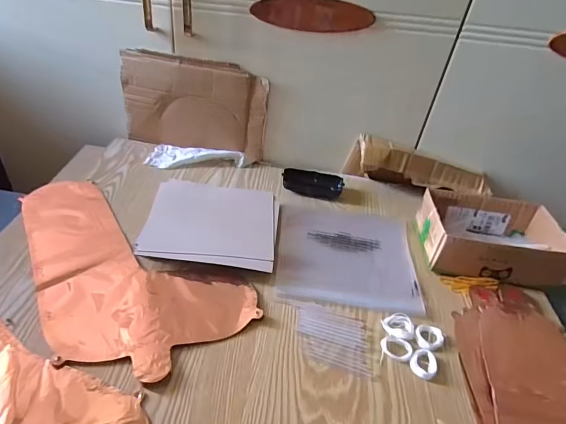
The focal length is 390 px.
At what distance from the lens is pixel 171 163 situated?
29.13 inches

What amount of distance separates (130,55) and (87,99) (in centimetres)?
43.7

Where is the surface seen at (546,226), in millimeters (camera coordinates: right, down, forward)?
(394, 23, 618)

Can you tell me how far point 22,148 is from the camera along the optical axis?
0.955 m

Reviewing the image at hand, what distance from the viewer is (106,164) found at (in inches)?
28.24

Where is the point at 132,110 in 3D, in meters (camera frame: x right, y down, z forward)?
(-0.304, -0.202, 0.754)

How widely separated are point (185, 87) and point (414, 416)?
0.634 metres

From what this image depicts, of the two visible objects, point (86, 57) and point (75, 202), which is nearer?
point (75, 202)

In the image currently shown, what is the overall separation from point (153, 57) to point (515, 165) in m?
0.716

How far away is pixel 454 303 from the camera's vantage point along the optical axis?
54.9 cm

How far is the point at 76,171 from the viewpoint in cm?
69.5

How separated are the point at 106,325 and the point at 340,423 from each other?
0.286 m

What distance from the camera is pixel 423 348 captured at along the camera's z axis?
0.475 metres

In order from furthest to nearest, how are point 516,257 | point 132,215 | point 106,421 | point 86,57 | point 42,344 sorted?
point 86,57 > point 132,215 > point 516,257 > point 42,344 > point 106,421

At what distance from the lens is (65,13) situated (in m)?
0.919

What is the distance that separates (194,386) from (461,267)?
404 millimetres

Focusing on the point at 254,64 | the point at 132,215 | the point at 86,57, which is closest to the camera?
the point at 132,215

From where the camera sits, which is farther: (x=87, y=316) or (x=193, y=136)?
(x=193, y=136)

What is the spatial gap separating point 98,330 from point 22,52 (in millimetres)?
795

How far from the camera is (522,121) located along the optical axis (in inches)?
28.69

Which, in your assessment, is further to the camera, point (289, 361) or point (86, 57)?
point (86, 57)

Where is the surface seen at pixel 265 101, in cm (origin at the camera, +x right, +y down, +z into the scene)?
(-3.6, -20.6, 72.6)

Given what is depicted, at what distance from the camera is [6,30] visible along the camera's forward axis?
2.750 ft
